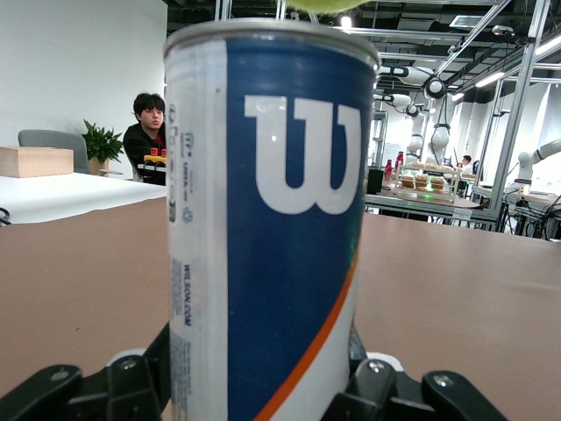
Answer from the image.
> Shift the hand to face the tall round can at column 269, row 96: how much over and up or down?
Needs 0.7 centimetres to the right and 9.5 centimetres up to point at the tall round can.
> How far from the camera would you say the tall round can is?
Estimated at 7.4 centimetres.
